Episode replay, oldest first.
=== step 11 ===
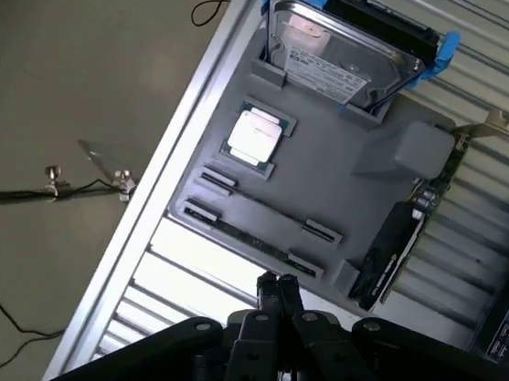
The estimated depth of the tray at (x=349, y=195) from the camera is 0.345 m.
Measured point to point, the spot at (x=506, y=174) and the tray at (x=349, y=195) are 0.158 m apart.
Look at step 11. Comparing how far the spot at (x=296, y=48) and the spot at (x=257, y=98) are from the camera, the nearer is the spot at (x=296, y=48).
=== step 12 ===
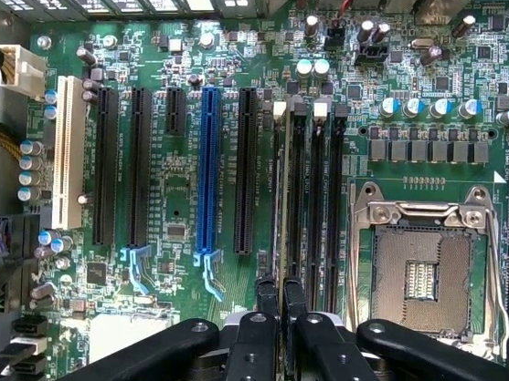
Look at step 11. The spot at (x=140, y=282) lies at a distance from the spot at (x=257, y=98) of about 0.220 m.
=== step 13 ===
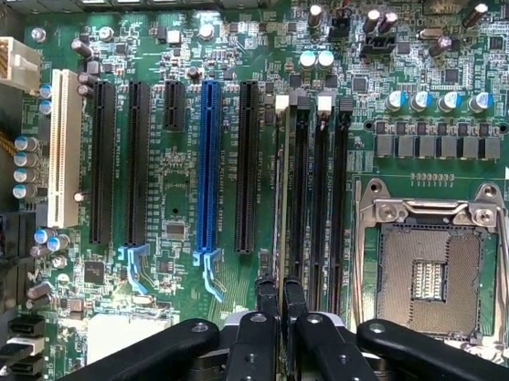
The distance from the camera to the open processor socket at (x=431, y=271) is 0.184 m.
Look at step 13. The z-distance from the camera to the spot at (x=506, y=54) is 0.182 m.
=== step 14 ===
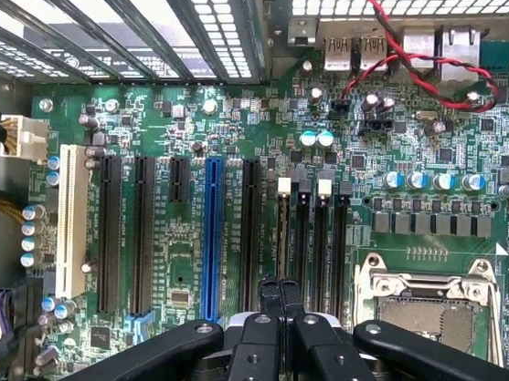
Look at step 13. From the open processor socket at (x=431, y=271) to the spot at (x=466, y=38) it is 0.122 m.
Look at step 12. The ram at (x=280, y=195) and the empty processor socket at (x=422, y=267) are 0.085 m apart.
